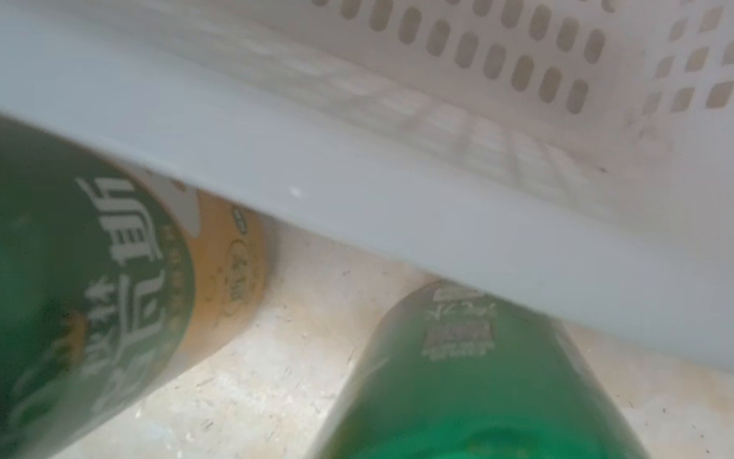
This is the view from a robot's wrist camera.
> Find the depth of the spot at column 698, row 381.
It's roughly 166 millimeters from the lens.
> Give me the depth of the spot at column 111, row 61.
81 millimeters from the camera.
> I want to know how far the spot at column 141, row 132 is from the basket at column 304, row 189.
Approximately 23 millimeters.
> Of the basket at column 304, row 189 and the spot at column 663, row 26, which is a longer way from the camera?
That would be the spot at column 663, row 26.
